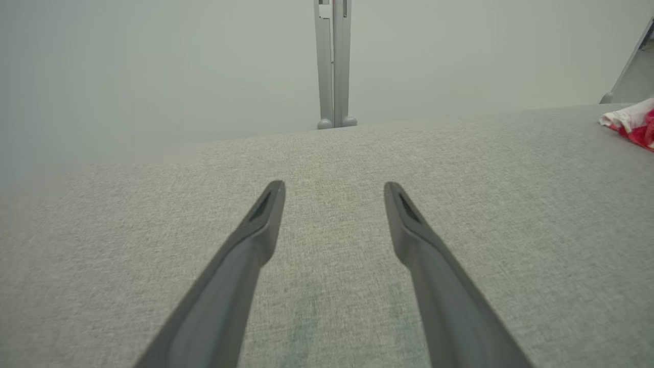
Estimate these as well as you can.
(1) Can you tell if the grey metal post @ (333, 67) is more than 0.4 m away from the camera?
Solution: Yes.
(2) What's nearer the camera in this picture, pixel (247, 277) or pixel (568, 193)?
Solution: pixel (247, 277)
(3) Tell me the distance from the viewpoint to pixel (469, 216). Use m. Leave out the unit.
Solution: 0.179
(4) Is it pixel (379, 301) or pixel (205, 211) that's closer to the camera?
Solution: pixel (379, 301)
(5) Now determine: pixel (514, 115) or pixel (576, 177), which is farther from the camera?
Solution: pixel (514, 115)
